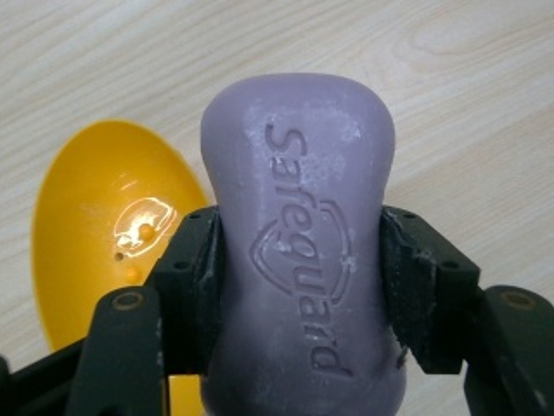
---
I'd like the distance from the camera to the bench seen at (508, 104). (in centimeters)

21.9 centimetres

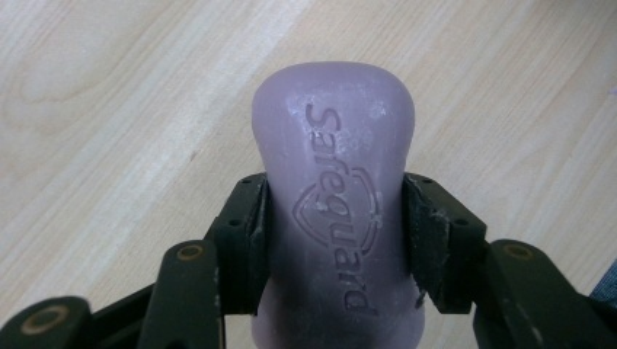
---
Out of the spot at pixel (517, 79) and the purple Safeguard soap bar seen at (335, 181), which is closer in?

the purple Safeguard soap bar seen at (335, 181)

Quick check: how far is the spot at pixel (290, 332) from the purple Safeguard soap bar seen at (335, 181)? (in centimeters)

4.1 centimetres

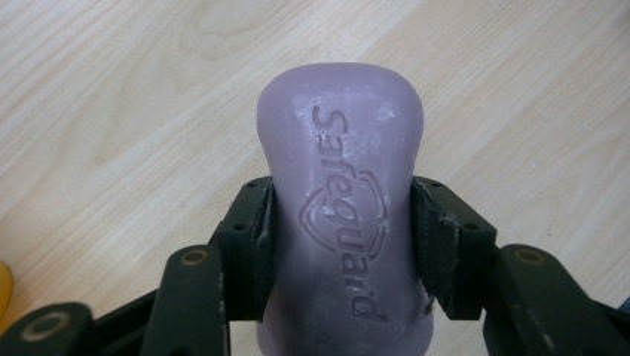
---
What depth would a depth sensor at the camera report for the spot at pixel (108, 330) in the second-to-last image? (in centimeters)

6.0 centimetres

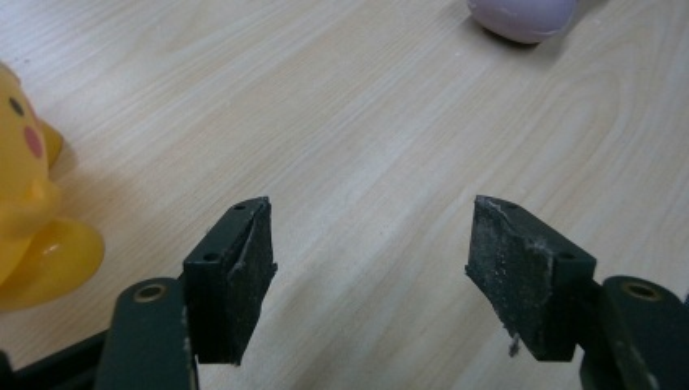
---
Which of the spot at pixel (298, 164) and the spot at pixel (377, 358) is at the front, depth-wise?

the spot at pixel (377, 358)

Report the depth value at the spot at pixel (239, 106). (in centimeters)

17.1 centimetres

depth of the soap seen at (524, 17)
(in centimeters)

16.8 centimetres

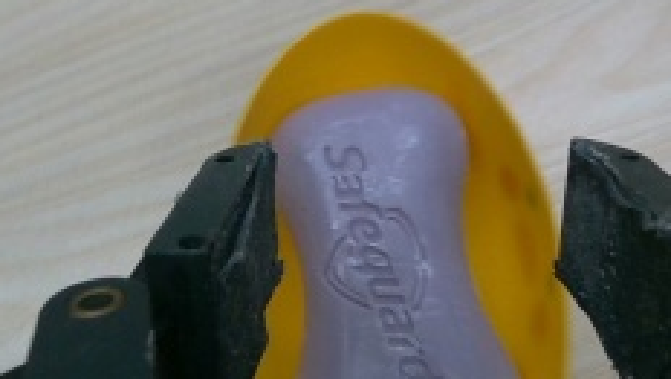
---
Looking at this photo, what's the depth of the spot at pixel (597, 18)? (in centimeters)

21.5 centimetres

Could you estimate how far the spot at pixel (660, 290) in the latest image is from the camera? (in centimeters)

7.5 centimetres

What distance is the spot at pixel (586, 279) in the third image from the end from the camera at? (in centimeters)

17.1 centimetres

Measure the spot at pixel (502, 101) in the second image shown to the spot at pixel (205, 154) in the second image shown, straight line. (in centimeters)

14.0 centimetres

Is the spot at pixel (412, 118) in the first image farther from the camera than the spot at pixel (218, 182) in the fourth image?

yes

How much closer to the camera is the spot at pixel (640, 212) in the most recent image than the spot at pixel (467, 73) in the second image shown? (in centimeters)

6.8 centimetres

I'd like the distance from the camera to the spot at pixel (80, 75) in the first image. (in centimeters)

21.1 centimetres

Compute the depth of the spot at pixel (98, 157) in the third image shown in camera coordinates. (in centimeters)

16.4 centimetres

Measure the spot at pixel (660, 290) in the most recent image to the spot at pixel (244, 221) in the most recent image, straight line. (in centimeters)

5.4 centimetres

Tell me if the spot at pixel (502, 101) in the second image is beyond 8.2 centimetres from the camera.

yes

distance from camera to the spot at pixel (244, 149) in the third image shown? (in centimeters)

16.7 centimetres

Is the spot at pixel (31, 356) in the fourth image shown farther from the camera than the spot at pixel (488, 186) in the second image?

no

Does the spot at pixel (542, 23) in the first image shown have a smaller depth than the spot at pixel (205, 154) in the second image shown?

no

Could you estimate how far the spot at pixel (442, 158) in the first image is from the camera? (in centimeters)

21.2 centimetres

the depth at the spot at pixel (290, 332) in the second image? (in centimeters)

8.2 centimetres

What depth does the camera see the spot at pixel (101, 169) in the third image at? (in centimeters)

16.4 centimetres

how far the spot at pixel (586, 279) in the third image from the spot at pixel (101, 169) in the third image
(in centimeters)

26.1 centimetres

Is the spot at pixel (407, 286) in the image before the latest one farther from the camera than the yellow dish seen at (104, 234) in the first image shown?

no

